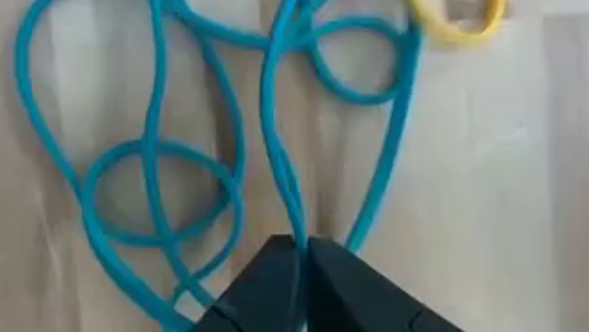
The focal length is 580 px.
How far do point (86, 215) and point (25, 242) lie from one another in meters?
0.01

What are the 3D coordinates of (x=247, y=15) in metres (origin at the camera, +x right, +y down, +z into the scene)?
(-0.011, -0.033, 0.128)

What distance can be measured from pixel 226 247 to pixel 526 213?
0.07 metres

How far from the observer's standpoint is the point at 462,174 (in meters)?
0.14

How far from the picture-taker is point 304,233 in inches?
5.17

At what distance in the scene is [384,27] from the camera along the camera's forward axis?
13.5 cm

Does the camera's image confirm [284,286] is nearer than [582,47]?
Yes

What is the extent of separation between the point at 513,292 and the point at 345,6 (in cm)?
8.2

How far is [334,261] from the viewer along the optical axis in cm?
9.4

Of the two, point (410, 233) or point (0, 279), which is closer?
point (0, 279)

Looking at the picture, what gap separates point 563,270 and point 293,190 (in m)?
0.07

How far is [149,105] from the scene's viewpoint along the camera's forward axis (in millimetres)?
124

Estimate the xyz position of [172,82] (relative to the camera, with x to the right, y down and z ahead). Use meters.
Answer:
(-0.026, -0.018, 0.124)

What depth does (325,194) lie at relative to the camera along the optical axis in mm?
134

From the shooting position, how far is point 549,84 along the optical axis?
148 mm

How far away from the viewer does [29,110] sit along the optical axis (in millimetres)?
116

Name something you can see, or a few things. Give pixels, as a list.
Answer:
- blue rubber band [157, 166]
